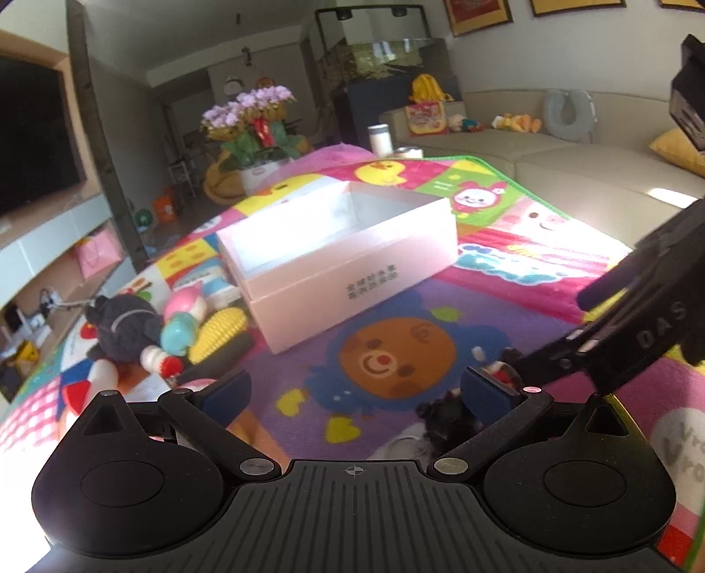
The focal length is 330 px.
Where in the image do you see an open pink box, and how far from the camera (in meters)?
(353,269), 0.262 meters

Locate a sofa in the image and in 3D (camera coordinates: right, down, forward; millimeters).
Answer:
(551,150), at (851, -605, 1139)

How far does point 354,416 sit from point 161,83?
608.7 cm

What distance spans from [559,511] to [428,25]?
322.2 cm

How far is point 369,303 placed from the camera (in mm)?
282

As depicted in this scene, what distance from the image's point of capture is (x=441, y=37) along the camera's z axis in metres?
2.09

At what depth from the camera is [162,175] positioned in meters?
4.23

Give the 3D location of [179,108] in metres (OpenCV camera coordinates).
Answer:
(-3.142, -3.294, 4.673)

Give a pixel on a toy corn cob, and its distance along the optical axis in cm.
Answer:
(220, 333), 25.9 cm

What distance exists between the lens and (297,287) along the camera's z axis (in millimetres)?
243

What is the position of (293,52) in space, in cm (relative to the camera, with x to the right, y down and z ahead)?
(-99.9, -399.0, 439.9)

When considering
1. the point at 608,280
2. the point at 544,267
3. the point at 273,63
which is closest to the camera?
the point at 608,280

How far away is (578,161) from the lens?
0.98 metres

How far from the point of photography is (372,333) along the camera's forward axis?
0.26 meters

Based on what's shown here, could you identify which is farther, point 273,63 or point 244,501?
point 273,63

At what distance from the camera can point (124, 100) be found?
2950 mm

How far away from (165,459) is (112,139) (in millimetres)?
4046

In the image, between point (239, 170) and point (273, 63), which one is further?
point (273, 63)

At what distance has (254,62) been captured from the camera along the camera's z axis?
14.275 feet

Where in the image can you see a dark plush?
(126, 326)

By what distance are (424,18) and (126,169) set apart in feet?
11.51
